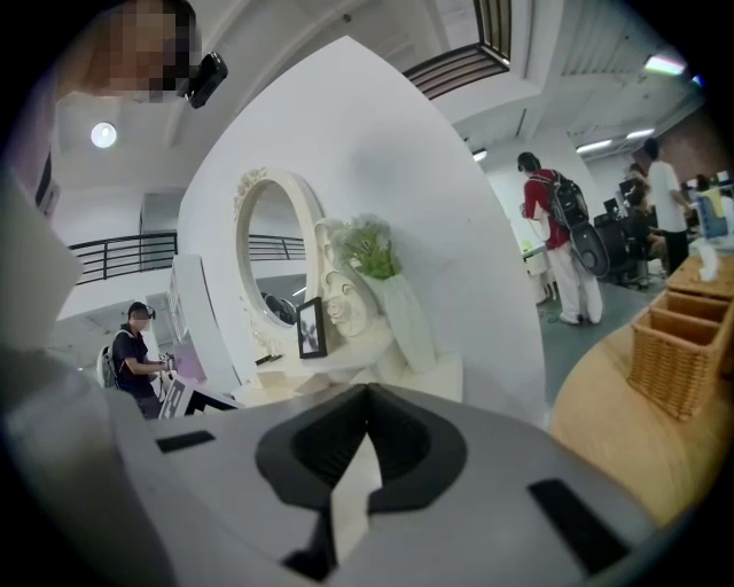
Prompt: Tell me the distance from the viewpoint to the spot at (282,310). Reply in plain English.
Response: Depth: 648 mm.

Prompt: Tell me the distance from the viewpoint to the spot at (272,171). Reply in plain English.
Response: Depth: 476 mm.

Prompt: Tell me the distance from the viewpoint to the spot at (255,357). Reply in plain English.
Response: Depth: 879 mm.

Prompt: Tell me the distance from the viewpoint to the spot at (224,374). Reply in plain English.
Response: Depth: 1115 mm.

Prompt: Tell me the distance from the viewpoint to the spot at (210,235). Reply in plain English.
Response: Depth: 1029 mm.

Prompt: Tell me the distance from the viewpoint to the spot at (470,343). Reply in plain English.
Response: Depth: 338 mm.

